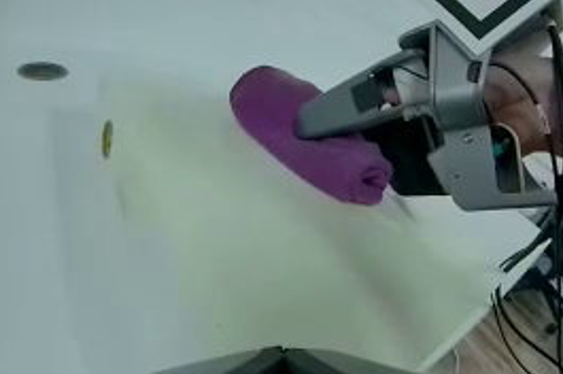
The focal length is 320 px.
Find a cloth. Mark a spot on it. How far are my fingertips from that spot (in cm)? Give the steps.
Where the fingertips would meet: pixel (302, 346), depth: about 11.0 cm
Cloth: pixel (349, 168), depth: about 22.6 cm
Ahead = object depth - fingertip depth = 22.6 - 11.0 = 11.6 cm
Right of the fingertips: about 4.2 cm
Down from the fingertips: about -7.5 cm
Straight-line distance = sqrt(ahead^2 + right^2 + down^2) = sqrt(11.6^2 + 4.2^2 + (-7.5)^2) = 14.4 cm
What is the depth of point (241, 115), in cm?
26.9
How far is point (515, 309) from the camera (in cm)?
181.8
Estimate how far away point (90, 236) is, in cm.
21.0
